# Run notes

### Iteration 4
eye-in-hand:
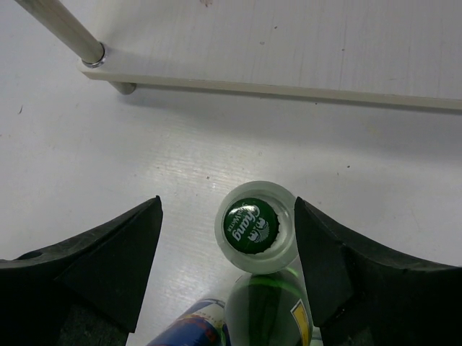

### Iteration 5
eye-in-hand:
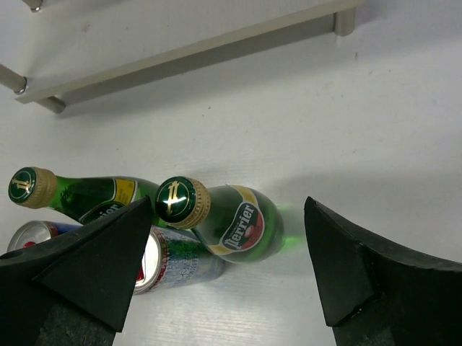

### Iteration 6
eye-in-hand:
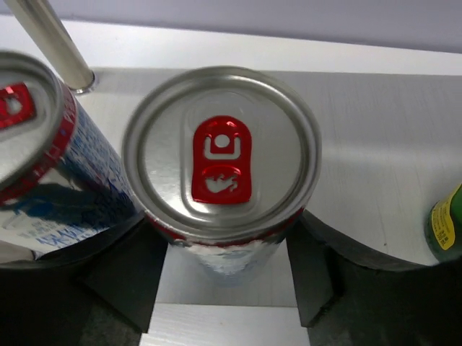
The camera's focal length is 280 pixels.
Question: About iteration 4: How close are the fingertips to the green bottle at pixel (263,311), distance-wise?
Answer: 7.0 centimetres

